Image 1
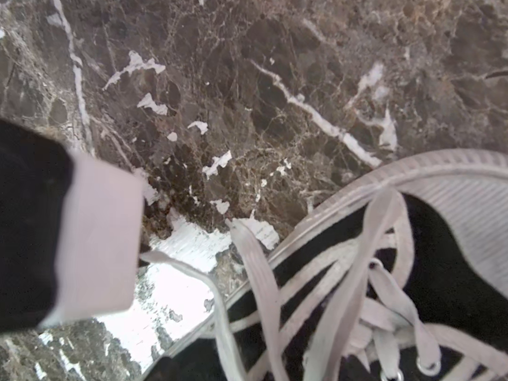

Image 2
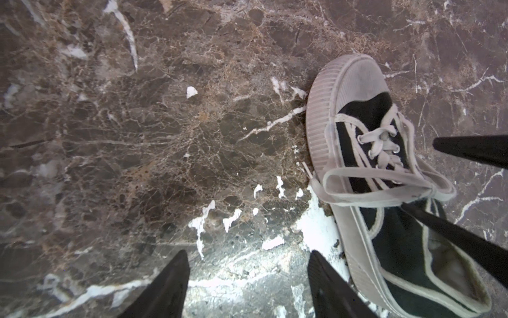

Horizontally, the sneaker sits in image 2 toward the right.
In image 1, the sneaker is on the right.
